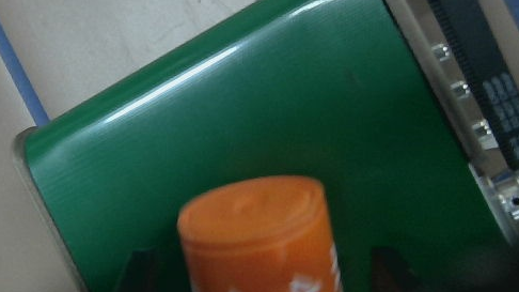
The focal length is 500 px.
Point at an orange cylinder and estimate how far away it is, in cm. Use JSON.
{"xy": [258, 250], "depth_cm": 13.4}
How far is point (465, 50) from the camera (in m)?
0.16
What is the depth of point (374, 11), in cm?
15.6
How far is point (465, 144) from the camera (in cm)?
15.5
